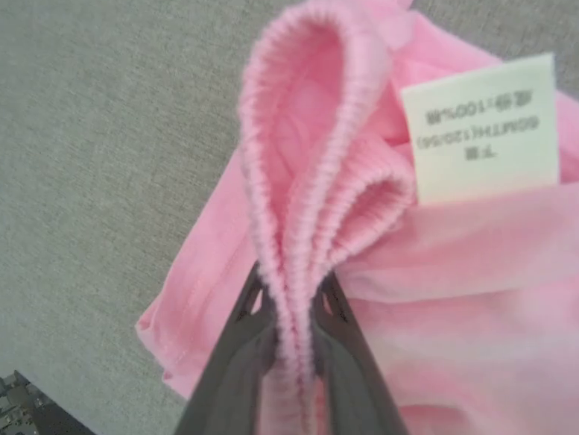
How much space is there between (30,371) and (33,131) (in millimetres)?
123

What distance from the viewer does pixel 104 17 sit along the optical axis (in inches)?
6.66

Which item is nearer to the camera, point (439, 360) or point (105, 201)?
point (439, 360)

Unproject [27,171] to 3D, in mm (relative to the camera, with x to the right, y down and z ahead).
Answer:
(-129, -23, 177)

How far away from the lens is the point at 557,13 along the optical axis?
4.81 inches

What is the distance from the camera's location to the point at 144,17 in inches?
6.41

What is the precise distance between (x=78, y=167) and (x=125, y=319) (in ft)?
0.24

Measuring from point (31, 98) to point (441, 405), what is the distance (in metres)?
0.22

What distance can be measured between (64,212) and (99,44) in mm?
79

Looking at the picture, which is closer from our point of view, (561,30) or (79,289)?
(561,30)

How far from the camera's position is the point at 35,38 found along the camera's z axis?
18.0 cm

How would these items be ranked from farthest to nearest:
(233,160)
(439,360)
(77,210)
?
(77,210) > (233,160) > (439,360)

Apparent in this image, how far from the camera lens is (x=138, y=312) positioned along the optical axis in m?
0.16

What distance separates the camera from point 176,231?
0.496 ft

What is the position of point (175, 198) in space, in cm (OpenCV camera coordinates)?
(-4.7, -0.8, 15.2)

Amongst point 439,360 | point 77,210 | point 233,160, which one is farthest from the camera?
point 77,210

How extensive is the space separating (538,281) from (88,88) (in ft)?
0.64

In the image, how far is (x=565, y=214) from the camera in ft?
0.36

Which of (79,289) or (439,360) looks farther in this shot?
(79,289)

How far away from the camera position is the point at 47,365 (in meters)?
0.18

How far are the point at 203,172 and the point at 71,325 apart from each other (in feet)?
0.34

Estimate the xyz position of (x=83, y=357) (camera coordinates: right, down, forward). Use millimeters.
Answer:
(-99, 67, 170)

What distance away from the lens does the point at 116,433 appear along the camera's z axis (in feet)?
0.54
